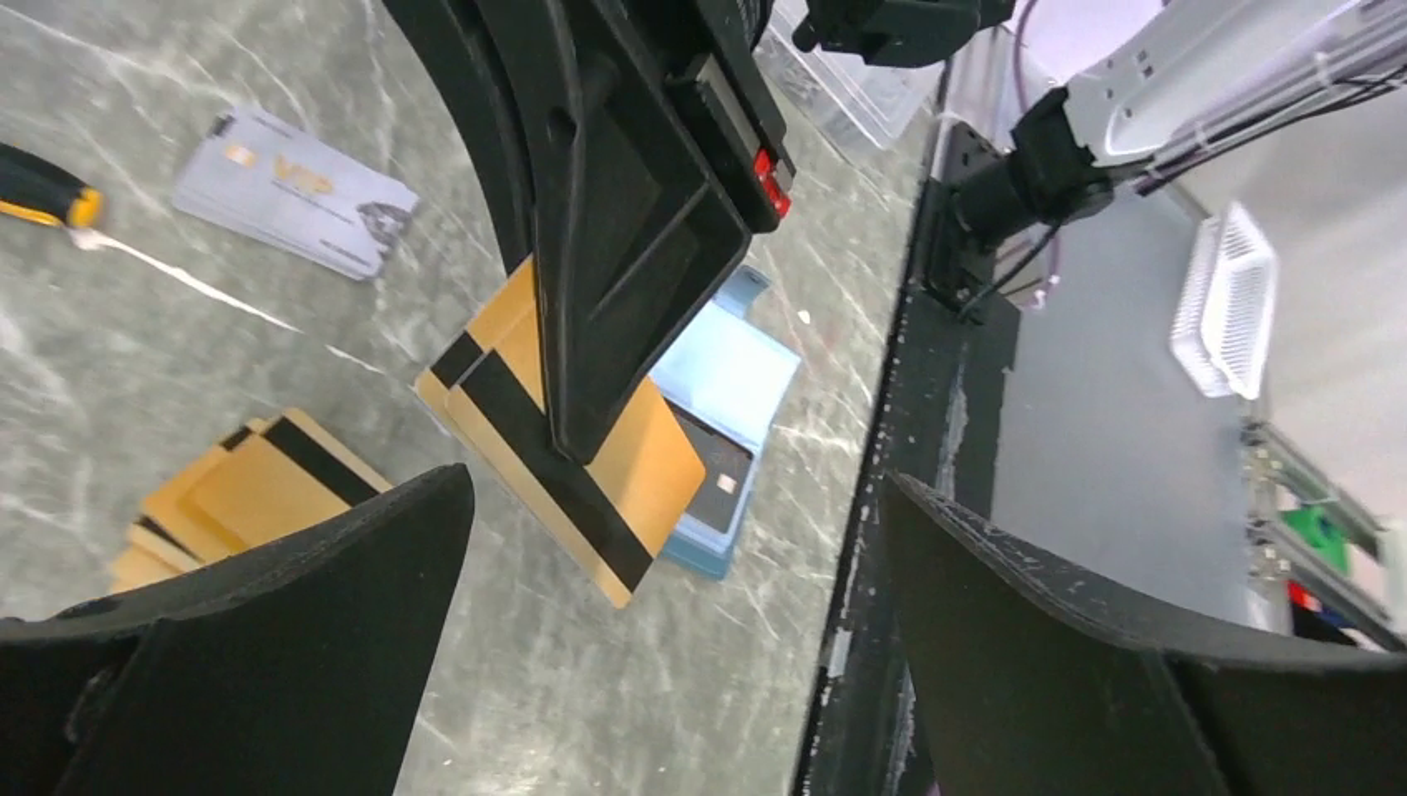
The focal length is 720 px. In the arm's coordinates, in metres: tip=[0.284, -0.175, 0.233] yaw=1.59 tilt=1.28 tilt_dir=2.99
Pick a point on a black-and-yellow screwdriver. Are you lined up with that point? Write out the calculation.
Black-and-yellow screwdriver: pixel (45, 198)
Going straight down, the gripper lands at: (586, 522)
Offset right in the image ≈ -0.176 m
Offset up in the image ≈ 0.132 m
Image right, in the arm's axes = (cos(yaw), sin(yaw)) = (cos(1.59), sin(1.59)) = (-0.019, 1.000)
Image up, in the arm's axes = (-sin(yaw), cos(yaw)) = (-1.000, -0.019)
Move = offset right · image right + offset up · image up = -0.176 · (-0.019, 1.000) + 0.132 · (-1.000, -0.019) = (-0.129, -0.179) m
Target = tip + move = (0.284, -0.175) + (-0.129, -0.179) = (0.155, -0.354) m
Length of the move = √((-0.129)² + (-0.179)²) = 0.221 m
Lined up (within 0.02 m)? 0.221 ≥ 0.02, so no
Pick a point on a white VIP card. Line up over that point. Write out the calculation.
White VIP card: pixel (266, 183)
Going straight down, the gripper lands at: (586, 522)
Offset right in the image ≈ -0.110 m
Offset up in the image ≈ 0.174 m
Image right, in the arm's axes = (cos(yaw), sin(yaw)) = (cos(1.59), sin(1.59)) = (-0.019, 1.000)
Image up, in the arm's axes = (-sin(yaw), cos(yaw)) = (-1.000, -0.019)
Move = offset right · image right + offset up · image up = -0.110 · (-0.019, 1.000) + 0.174 · (-1.000, -0.019) = (-0.172, -0.113) m
Target = tip + move = (0.284, -0.175) + (-0.172, -0.113) = (0.112, -0.288) m
Length of the move = √((-0.172)² + (-0.113)²) = 0.206 m
Lined up already (within 0.02 m)? 0.206 ≥ 0.02, so no
